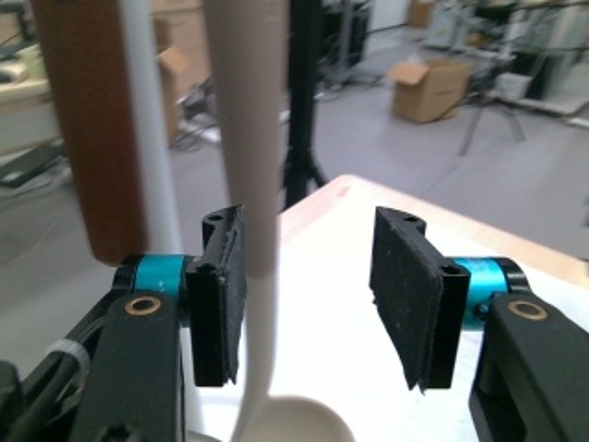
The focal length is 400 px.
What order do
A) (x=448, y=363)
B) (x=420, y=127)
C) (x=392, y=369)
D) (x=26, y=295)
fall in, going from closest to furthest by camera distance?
(x=448, y=363) < (x=392, y=369) < (x=26, y=295) < (x=420, y=127)

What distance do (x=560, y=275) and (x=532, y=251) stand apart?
5.8cm

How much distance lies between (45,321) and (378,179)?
1.643 m

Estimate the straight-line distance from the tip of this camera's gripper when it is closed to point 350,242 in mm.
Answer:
524

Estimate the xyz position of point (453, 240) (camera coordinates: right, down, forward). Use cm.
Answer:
(25.3, 3.1, 65.4)

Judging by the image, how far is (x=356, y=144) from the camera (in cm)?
252.2

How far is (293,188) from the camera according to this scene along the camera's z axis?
1.633m

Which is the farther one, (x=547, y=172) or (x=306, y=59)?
(x=547, y=172)

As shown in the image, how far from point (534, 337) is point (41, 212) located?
6.626 feet

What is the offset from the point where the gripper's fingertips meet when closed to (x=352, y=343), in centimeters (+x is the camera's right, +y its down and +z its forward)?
(6.4, 13.5, 35.5)

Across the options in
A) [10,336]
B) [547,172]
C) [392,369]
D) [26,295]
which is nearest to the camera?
[392,369]

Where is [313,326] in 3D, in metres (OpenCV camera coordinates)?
(0.023, 0.127, 0.484)

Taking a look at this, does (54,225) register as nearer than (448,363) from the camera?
No

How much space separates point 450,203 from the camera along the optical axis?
78.69 inches

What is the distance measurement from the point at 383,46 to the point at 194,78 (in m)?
3.007

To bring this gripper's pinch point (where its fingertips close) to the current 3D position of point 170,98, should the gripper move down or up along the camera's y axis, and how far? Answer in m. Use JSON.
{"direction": "up", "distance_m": 0.711}

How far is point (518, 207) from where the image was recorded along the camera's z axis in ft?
6.568

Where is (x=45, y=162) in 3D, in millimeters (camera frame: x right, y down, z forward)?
(-1313, -306, 2017)

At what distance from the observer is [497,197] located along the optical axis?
2.068 metres

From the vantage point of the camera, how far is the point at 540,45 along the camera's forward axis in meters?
3.210

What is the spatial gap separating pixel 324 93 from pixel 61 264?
2.499 metres

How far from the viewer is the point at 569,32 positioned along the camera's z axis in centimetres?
310.3

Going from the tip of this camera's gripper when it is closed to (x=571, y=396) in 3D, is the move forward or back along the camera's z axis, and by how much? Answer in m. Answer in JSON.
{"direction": "back", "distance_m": 0.061}

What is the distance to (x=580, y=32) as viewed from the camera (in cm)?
309.8

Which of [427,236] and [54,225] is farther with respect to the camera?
[54,225]

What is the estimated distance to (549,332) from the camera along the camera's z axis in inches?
2.53

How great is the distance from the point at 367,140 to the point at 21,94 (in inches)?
74.98
